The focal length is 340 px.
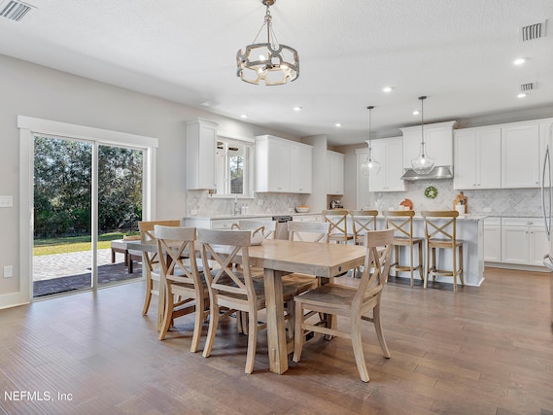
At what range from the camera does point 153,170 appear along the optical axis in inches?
201

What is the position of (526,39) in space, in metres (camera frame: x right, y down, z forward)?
(2.42, -1.63, 3.30)

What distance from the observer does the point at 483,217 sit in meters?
4.74

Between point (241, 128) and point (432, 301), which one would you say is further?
point (241, 128)

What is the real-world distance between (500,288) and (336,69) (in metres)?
3.49

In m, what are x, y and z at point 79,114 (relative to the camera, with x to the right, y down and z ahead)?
(-2.48, -1.17, 4.28)

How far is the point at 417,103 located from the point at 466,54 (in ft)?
5.92

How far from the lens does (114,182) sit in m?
4.78

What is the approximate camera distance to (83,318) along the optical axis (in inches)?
130

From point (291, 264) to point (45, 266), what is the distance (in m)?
3.55

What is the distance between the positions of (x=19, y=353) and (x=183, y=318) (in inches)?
50.2

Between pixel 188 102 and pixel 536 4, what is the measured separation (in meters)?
4.40

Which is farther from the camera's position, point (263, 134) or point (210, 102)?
point (263, 134)

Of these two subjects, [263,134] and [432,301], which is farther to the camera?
[263,134]

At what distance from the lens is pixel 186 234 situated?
248 centimetres

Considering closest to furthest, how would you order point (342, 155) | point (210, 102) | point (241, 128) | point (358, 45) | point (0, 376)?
point (0, 376)
point (358, 45)
point (210, 102)
point (241, 128)
point (342, 155)

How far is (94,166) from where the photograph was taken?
4516mm

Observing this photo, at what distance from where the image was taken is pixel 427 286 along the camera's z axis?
454 cm

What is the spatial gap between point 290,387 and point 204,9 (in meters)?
2.91

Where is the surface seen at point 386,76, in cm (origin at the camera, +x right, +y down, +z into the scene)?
(139, -166, 433)

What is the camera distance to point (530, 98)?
526 cm

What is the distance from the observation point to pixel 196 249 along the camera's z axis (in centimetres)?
268

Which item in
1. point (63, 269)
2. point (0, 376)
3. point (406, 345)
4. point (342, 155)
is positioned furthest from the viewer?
point (342, 155)
